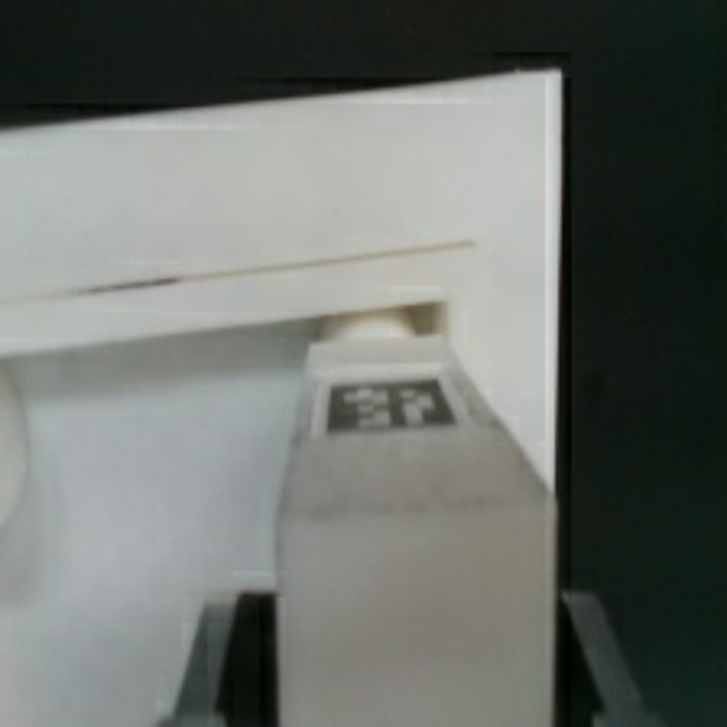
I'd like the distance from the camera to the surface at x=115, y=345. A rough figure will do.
~6 inches.
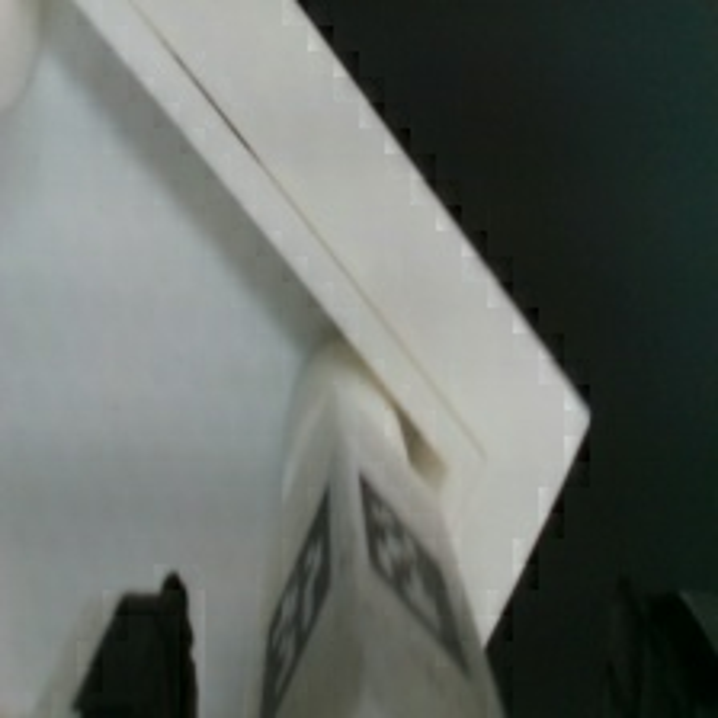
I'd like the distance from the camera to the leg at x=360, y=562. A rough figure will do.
~3 inches.
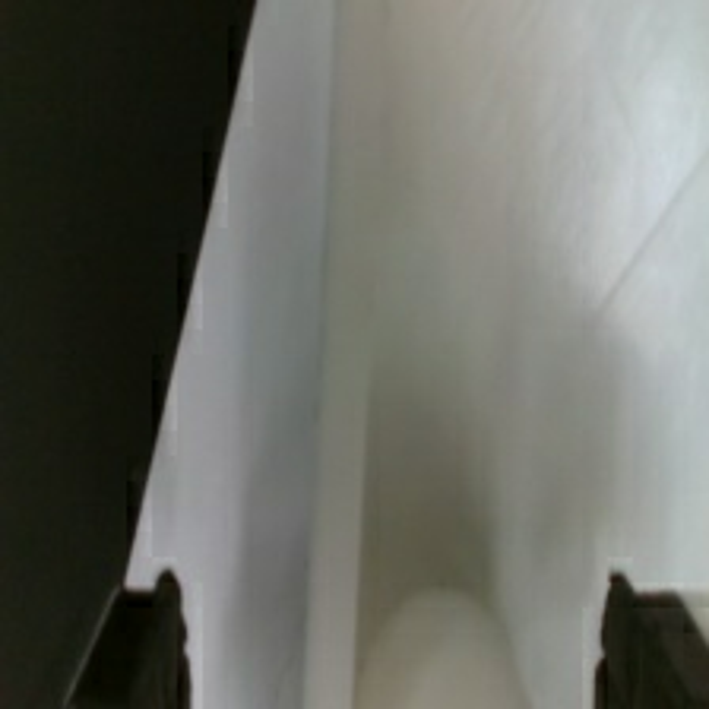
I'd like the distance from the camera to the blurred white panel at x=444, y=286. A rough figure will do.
~4 inches.
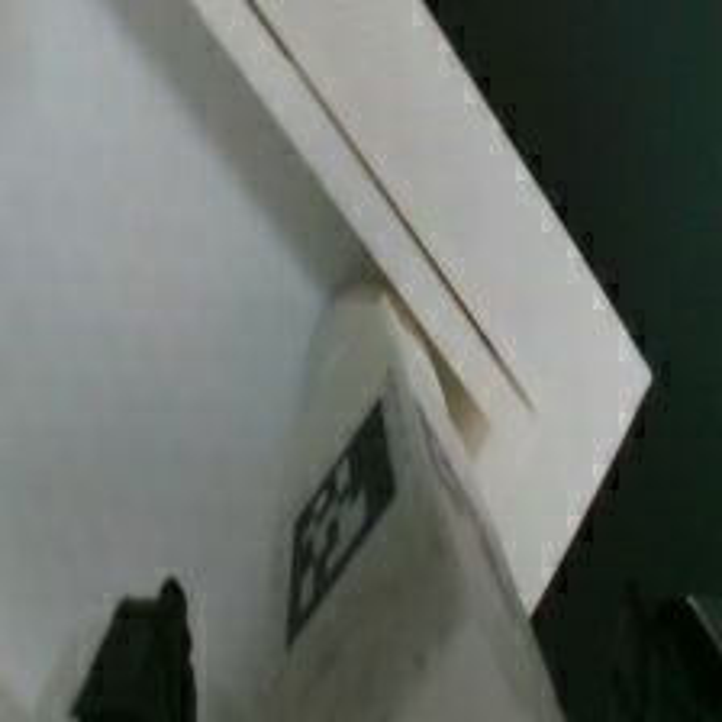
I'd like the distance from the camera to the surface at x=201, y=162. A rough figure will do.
~5 inches.
